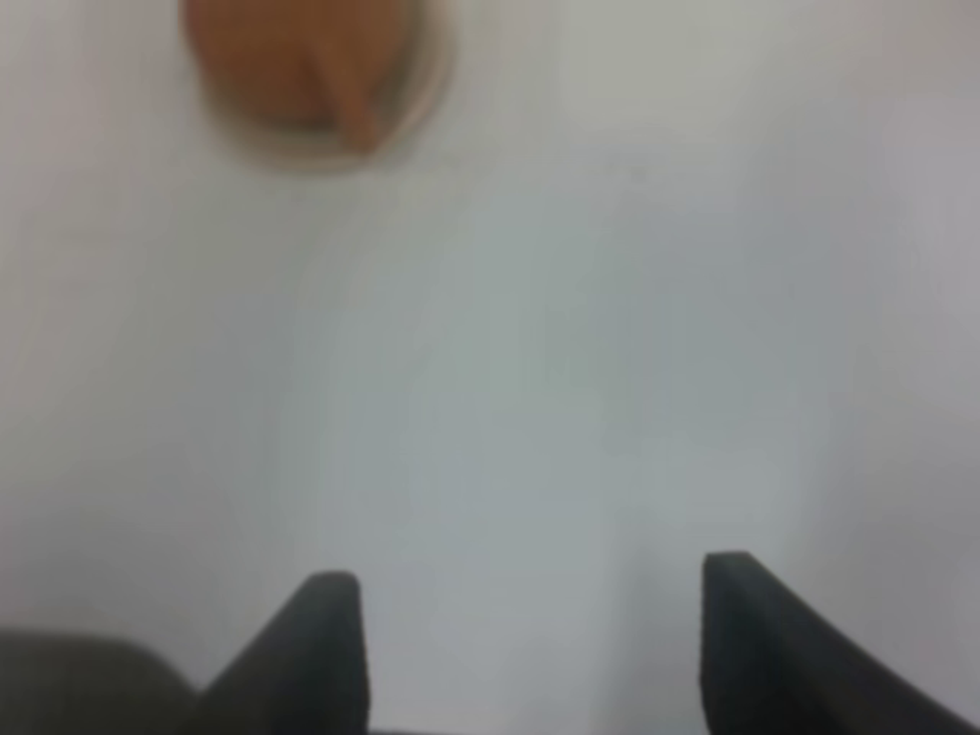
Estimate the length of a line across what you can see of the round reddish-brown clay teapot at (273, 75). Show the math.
True size ≈ 7.4 cm
Edge pixels: (205, 75), (391, 75)
Apparent size = 391 - 205 = 186 px
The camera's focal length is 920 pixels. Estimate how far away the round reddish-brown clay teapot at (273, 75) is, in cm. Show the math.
Distance = focal length * true size / apparent size = 920 * 7.4 / 186 = 36.6 cm
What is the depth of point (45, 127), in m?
0.422
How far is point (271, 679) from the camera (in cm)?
9.0
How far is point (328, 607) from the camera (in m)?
0.104
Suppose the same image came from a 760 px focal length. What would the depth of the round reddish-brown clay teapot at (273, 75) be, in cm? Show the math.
Distance = focal length * true size / apparent size = 760 * 7.4 / 186 = 30.2 cm
